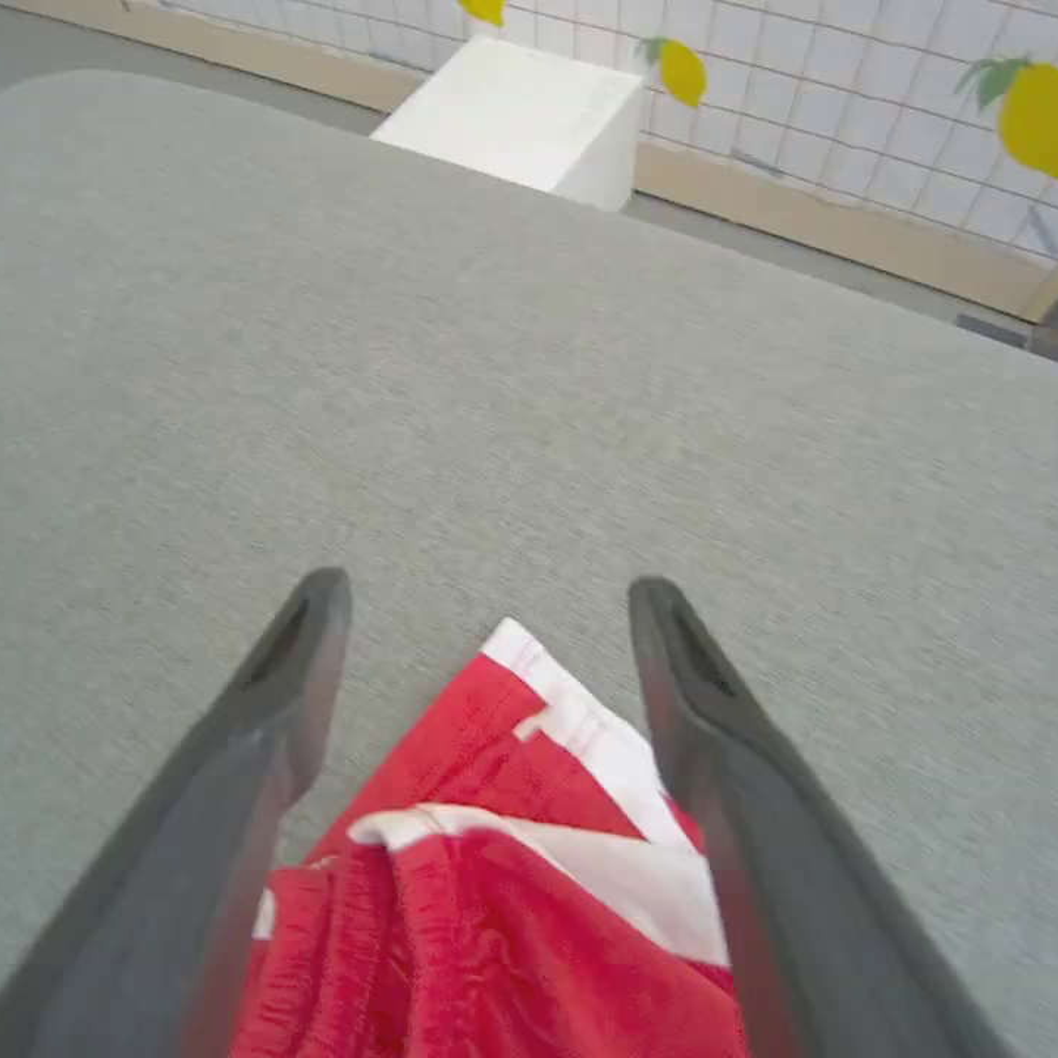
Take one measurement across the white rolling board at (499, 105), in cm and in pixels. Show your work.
Real size ≈ 24.7 cm
Endpoints: (424, 83), (636, 146)
Apparent size = √((636 − 424)² + (146 − 83)²) = 221 px
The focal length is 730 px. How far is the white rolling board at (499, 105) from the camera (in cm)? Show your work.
Distance from the camera = focal length × real size ÷ apparent size = 730 × 24.7 ÷ 221 = 81.6 cm
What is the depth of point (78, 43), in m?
1.22
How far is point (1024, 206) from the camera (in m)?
0.67
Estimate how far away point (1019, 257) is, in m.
0.71
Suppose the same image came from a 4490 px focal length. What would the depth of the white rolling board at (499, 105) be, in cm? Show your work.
Distance from the camera = focal length × real size ÷ apparent size = 4490 × 24.7 ÷ 221 = 501.8 cm
